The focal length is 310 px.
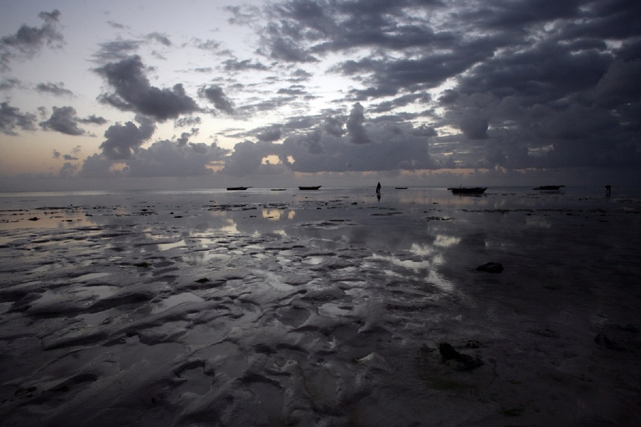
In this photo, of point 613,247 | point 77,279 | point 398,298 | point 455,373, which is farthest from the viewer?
point 613,247

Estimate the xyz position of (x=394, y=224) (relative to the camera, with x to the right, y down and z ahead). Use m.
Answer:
(5.12, 0.78, 21.27)

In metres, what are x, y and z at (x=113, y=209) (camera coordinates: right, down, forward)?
(-26.43, -0.56, 39.38)

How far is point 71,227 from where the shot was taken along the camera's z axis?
21.6 meters

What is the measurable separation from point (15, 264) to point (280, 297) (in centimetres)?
1024

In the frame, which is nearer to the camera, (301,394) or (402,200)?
(301,394)

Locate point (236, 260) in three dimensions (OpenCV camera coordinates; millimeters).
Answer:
(-3040, 1708, 11211)

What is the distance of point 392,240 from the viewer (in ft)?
49.8

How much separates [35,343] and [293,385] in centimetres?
473

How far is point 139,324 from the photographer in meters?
5.95

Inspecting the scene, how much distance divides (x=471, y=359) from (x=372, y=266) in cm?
589

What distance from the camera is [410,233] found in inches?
679

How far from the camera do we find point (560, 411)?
11.7 ft

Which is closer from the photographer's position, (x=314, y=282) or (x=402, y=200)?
(x=314, y=282)

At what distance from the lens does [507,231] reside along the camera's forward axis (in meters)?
17.8

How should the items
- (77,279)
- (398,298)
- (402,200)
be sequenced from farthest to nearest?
(402,200), (77,279), (398,298)

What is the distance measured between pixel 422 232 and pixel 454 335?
12625mm

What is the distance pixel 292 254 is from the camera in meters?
12.3

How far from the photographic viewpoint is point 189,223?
22984 mm

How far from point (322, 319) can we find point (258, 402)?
252 cm

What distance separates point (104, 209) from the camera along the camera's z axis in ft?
127

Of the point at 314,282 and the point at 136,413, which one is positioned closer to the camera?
the point at 136,413

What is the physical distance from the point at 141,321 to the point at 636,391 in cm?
784
